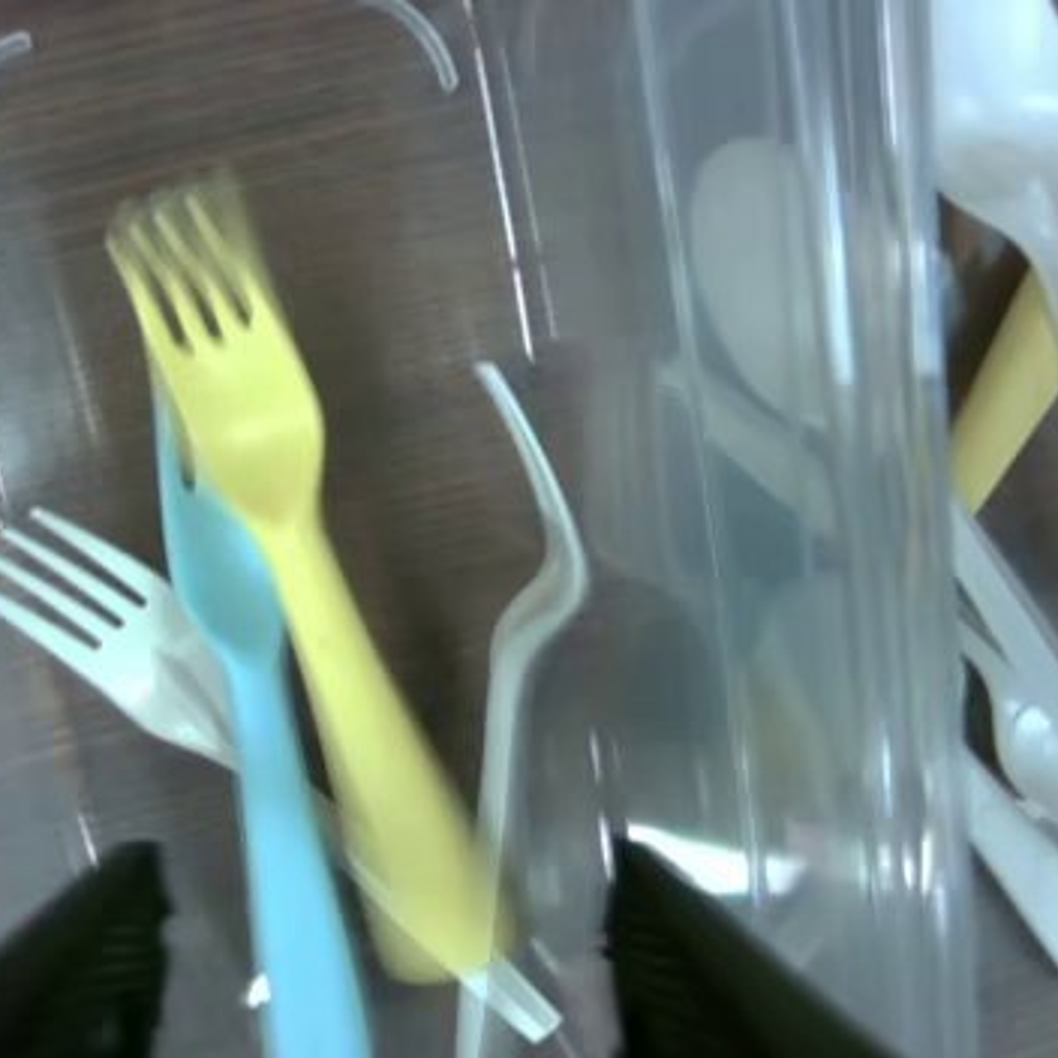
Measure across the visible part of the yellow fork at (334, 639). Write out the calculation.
Actual size ≈ 16.8 cm
Opposite edges: (162, 192), (462, 972)
Size in pixels = sqrt((462 - 162)^2 + (972 - 192)^2) = 836 px
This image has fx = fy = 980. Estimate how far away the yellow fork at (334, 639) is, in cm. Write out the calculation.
Depth = focal length * actual size / size in pixels = 980 * 16.8 / 836 = 19.7 cm
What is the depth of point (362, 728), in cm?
18.9
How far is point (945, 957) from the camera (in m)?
0.235
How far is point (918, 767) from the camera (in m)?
0.212
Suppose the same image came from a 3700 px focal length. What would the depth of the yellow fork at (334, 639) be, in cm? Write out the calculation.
Depth = focal length * actual size / size in pixels = 3700 * 16.8 / 836 = 74.4 cm
